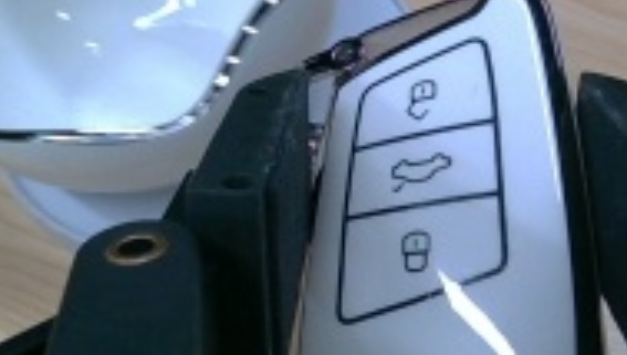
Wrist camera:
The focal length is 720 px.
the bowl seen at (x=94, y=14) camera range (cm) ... 27.7
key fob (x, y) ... (x=452, y=240)
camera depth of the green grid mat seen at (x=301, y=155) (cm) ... Not visible.
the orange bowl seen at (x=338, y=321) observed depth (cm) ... Not in this picture.
